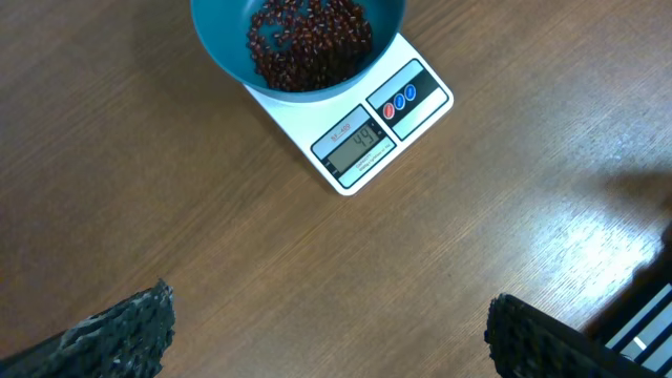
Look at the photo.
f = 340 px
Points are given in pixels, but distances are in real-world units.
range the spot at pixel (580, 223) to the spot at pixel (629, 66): 18.0 cm
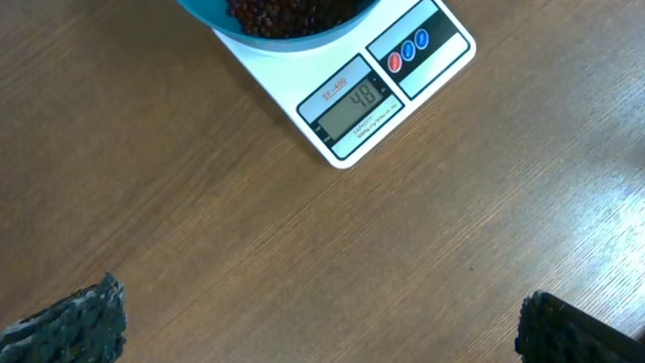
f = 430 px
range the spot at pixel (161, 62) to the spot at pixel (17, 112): 12.8 cm
